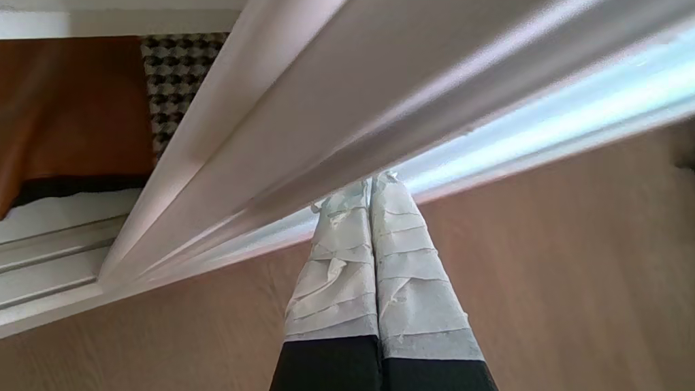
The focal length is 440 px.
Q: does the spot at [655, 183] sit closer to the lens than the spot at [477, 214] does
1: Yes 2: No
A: 2
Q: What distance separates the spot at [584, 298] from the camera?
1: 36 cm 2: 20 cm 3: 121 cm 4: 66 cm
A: 3
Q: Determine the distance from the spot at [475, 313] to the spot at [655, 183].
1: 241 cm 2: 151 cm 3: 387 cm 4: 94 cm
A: 4
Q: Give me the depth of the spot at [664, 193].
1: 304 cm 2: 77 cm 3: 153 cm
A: 3
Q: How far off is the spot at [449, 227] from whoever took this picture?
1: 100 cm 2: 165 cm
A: 1
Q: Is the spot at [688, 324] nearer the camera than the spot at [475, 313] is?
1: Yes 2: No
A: 2
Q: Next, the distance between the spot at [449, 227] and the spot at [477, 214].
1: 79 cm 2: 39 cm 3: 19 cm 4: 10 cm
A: 4
